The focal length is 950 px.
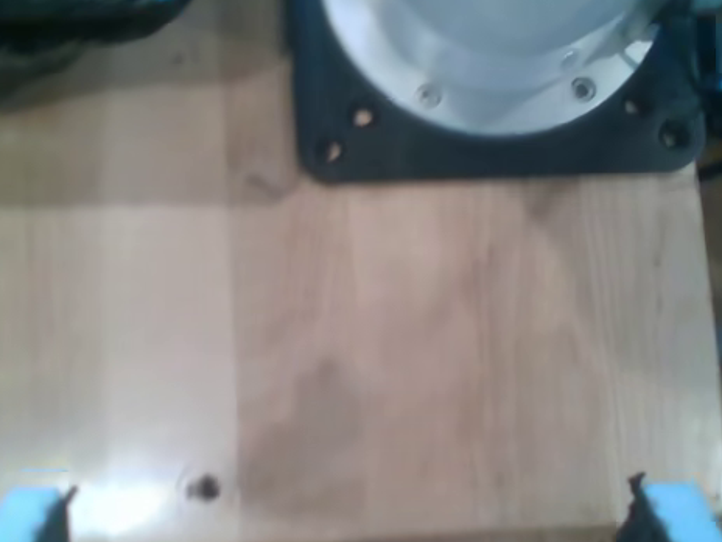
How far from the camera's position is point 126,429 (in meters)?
0.320

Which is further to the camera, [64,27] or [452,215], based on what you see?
[452,215]

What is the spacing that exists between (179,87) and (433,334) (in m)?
0.124

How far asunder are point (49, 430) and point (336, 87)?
152 mm

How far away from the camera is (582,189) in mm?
339

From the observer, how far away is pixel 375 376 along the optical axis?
327 millimetres

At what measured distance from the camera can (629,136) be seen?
0.337 m

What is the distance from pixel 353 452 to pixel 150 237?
10.2cm

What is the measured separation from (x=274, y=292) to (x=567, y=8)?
0.466 ft

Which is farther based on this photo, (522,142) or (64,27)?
(522,142)

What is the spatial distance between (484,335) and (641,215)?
0.071m

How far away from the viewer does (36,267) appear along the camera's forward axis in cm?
32.5

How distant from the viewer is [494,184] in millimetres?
338

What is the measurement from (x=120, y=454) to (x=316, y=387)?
6.8 cm

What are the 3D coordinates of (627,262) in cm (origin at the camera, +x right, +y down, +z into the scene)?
(9.5, -0.3, 33.7)

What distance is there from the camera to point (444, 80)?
1.026ft

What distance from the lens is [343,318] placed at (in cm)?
32.9

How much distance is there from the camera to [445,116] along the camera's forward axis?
32.4 centimetres

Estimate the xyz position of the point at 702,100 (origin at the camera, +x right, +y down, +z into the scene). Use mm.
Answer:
(123, -61, 342)

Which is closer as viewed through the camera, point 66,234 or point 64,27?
point 64,27

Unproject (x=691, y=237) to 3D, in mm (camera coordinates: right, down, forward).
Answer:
(118, -12, 339)
